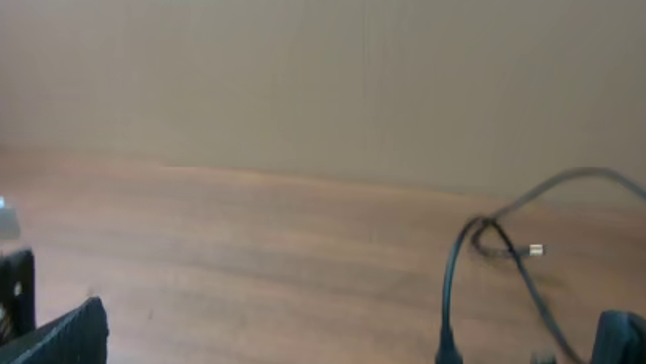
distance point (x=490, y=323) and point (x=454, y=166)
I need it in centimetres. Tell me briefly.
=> roughly 24.9 cm
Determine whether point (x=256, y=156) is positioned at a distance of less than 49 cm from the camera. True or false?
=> False
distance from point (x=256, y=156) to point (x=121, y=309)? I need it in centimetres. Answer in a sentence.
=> It's about 31.1 cm.
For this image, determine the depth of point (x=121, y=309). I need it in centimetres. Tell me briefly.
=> Maybe 50.6 cm.
